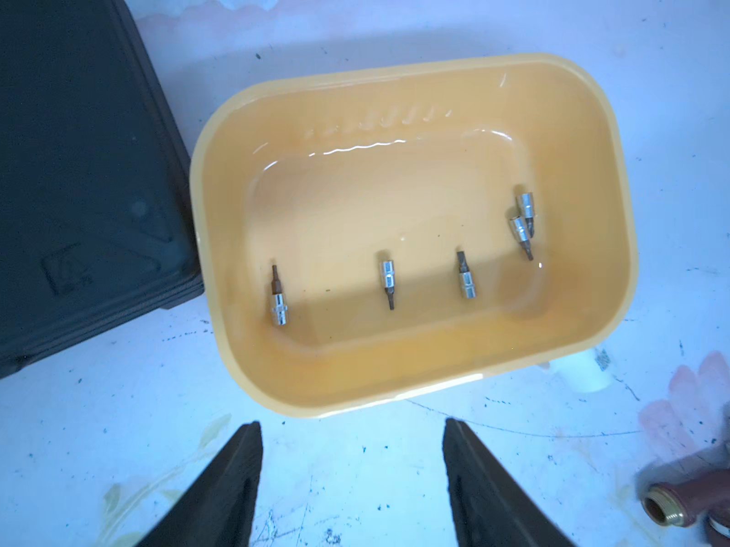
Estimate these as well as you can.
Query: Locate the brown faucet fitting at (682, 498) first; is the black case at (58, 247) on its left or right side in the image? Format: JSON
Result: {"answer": "left"}
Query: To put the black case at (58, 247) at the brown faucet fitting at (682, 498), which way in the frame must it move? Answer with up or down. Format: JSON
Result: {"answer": "down"}
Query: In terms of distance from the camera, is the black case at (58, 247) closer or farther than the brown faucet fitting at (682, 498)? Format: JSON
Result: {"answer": "closer"}
